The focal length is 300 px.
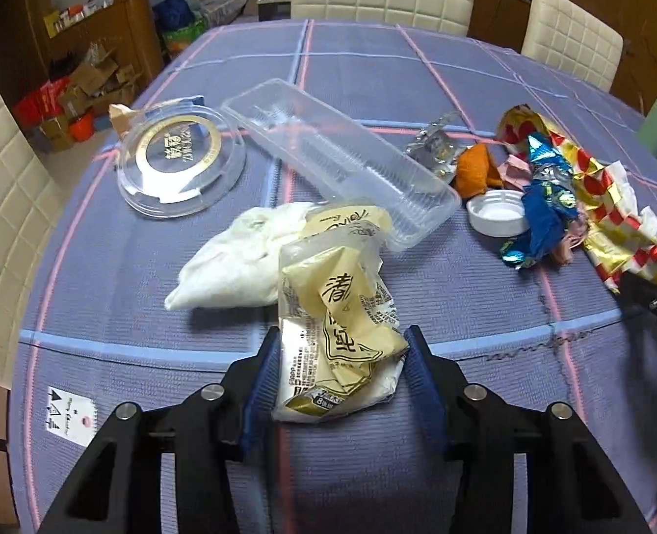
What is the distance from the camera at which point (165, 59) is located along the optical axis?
1742mm

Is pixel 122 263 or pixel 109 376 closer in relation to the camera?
pixel 109 376

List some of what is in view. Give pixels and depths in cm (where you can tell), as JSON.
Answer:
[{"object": "white cap", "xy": [497, 213], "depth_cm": 14.3}, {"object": "crumpled cream snack wrapper", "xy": [339, 332], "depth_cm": 10.7}, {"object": "round clear lid", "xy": [182, 159]}, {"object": "orange scrap", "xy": [477, 169], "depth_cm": 15.1}, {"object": "clear plastic tray", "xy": [339, 155]}, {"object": "white crumpled bag", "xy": [242, 257], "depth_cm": 11.9}]

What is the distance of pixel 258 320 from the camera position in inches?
5.24

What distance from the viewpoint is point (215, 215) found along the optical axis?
0.164 meters

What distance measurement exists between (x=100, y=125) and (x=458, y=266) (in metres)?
2.448

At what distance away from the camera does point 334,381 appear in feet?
0.339

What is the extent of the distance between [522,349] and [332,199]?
0.132 meters

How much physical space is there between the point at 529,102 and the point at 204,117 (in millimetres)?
362

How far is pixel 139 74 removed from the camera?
1.502 meters

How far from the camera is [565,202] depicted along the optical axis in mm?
126

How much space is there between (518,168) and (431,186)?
69 millimetres

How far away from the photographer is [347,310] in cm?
10.8

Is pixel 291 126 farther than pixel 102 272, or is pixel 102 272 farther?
pixel 291 126

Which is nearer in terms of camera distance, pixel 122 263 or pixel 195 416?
pixel 195 416

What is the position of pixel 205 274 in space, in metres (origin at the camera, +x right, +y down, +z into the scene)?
(-0.051, 0.003, 0.119)

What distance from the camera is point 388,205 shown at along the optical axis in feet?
0.551

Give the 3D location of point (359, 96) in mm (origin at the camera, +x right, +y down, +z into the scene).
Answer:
(26, -150, 236)
